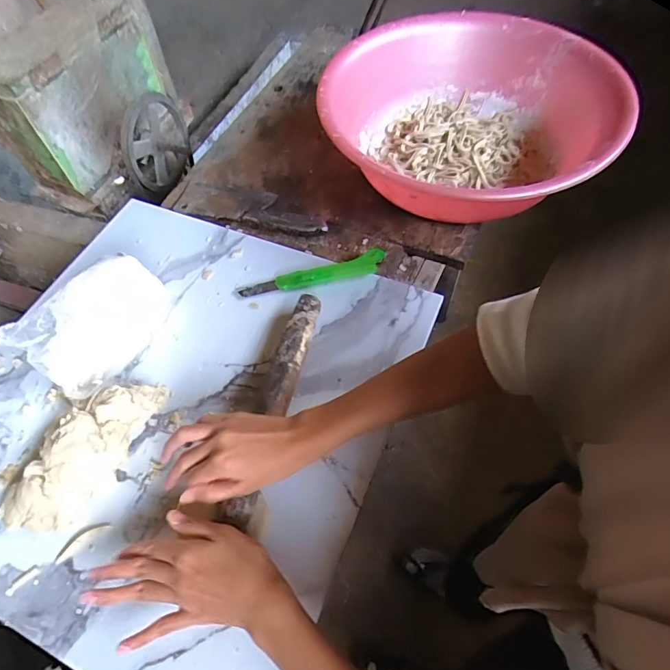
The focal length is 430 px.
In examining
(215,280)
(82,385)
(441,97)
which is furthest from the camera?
(441,97)

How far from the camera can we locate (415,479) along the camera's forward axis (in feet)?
4.050

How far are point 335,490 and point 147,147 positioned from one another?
851 millimetres

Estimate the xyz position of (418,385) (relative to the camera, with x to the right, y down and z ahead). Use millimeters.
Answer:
(76, 47, 395)

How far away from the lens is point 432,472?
1.231m

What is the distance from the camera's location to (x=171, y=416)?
0.487 metres

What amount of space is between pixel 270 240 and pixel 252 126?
0.279 m

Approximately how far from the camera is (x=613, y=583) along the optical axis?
245 millimetres

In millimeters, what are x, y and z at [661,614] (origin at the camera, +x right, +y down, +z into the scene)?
(158, 135, 206)

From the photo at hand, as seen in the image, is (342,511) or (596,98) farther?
(596,98)

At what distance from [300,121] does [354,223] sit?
0.270 metres

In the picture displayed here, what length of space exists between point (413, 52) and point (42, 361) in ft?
2.360

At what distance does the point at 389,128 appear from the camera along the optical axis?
728mm

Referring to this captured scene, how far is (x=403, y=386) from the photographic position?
39.5cm

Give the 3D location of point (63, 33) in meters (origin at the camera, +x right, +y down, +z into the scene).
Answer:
(-0.498, -0.553, 0.805)

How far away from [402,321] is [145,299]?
320mm

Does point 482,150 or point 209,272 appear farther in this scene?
point 482,150

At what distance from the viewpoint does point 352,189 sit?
66.5cm

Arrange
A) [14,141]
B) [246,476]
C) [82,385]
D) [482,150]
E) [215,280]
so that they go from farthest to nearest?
1. [14,141]
2. [482,150]
3. [215,280]
4. [82,385]
5. [246,476]

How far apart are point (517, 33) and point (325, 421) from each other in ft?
2.277

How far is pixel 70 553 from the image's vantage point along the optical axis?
422mm

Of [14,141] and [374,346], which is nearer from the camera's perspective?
[374,346]

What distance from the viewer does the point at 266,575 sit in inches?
13.25
